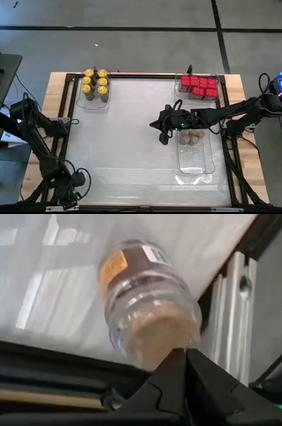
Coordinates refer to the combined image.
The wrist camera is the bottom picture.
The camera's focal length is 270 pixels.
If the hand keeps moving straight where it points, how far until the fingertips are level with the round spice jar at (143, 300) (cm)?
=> 0.7 cm.
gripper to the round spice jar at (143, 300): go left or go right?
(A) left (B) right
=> A
